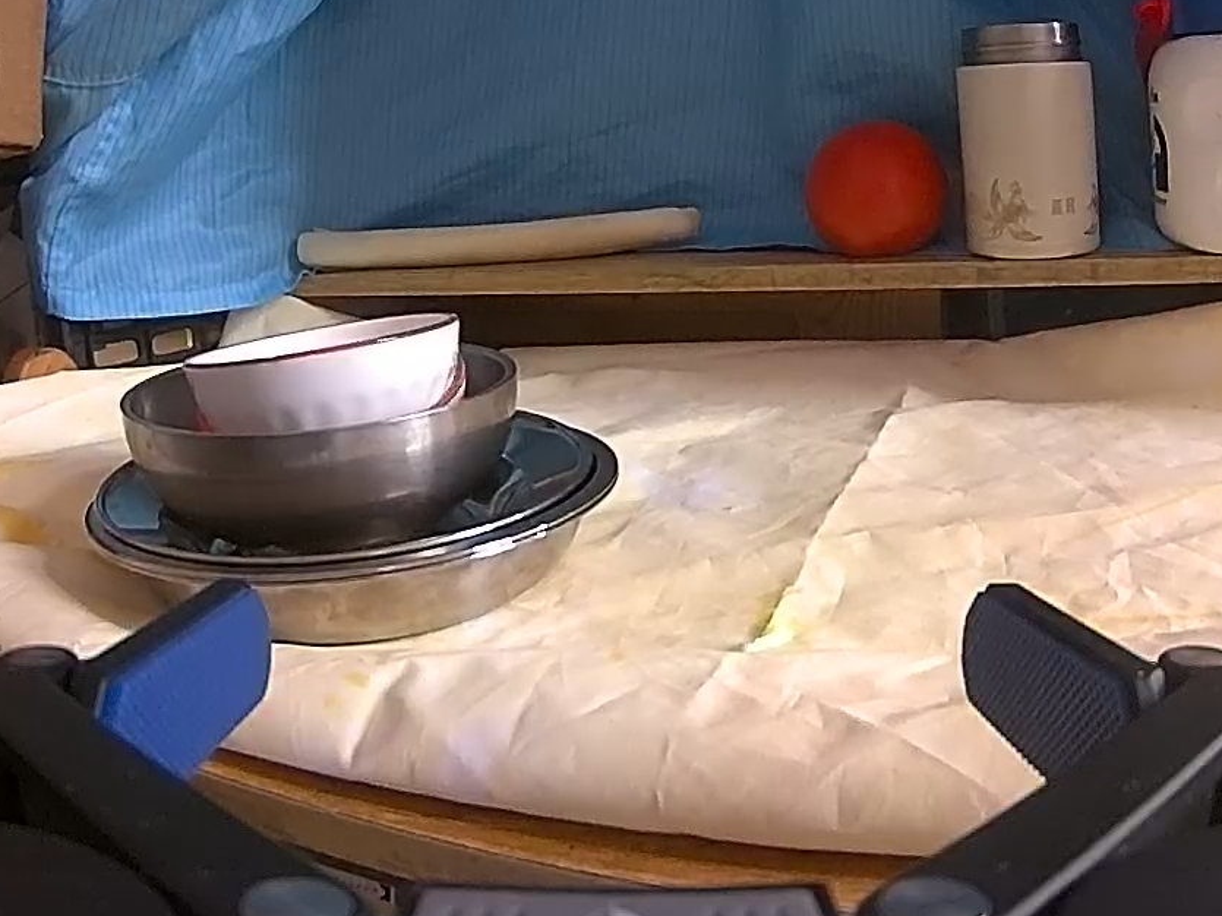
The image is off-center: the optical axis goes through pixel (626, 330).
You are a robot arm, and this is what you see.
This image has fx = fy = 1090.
Question: I need the 3D location of the orange ball in the camera's coordinate frame (x right, y down, z forward). What is it in meters?
Answer: 0.122, -0.069, 0.512

